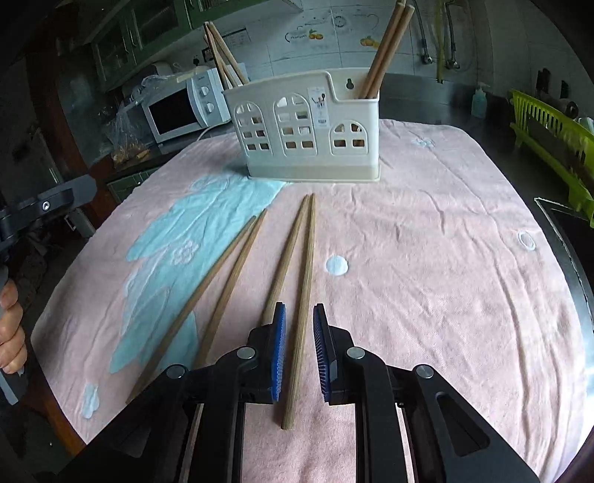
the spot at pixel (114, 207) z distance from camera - 39.8 inches
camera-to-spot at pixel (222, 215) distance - 11.0 inches
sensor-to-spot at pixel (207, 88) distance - 25.4 inches
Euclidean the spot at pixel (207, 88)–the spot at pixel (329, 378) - 36.9 inches
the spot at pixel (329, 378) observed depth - 2.9 inches
